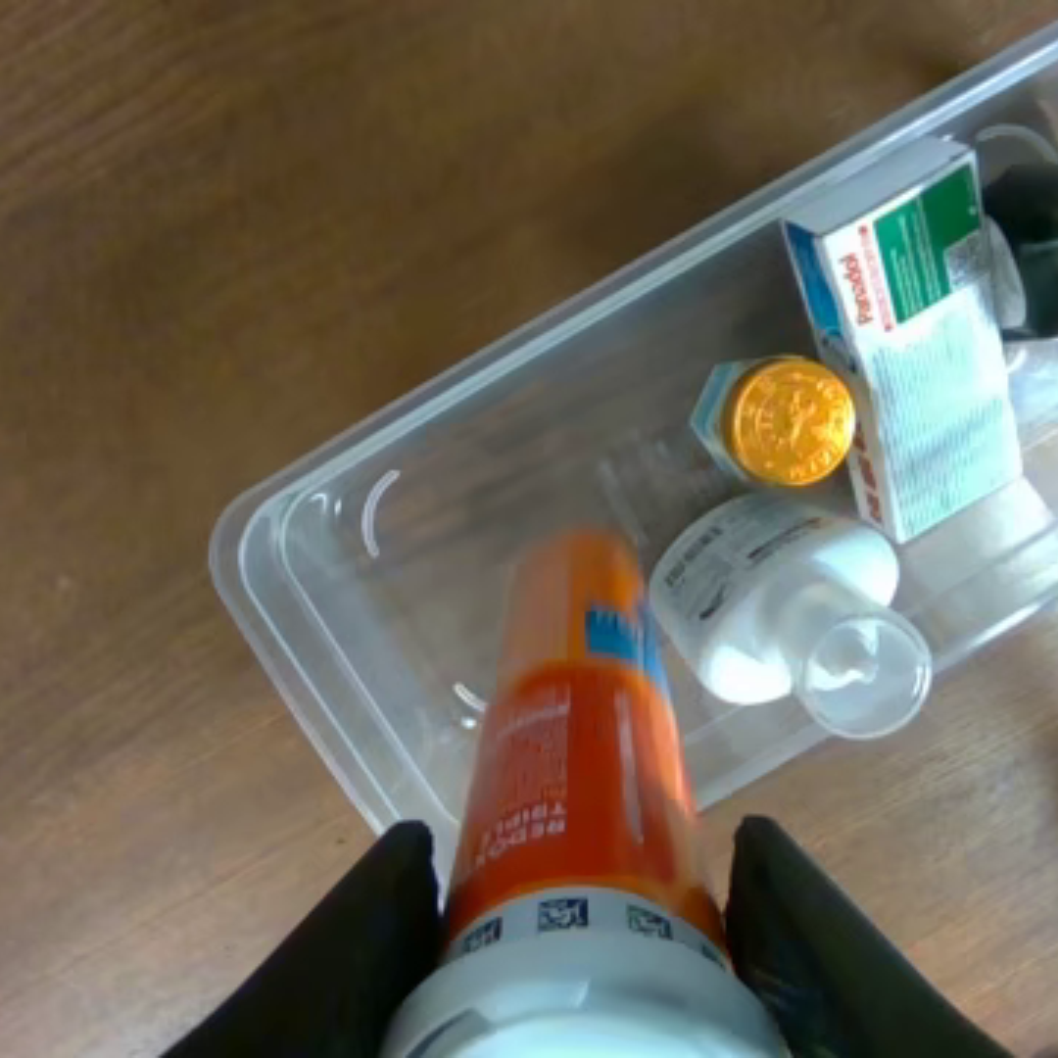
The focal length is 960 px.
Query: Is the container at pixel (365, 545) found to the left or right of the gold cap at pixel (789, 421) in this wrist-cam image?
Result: Left
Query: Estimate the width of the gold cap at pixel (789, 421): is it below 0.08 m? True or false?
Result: True
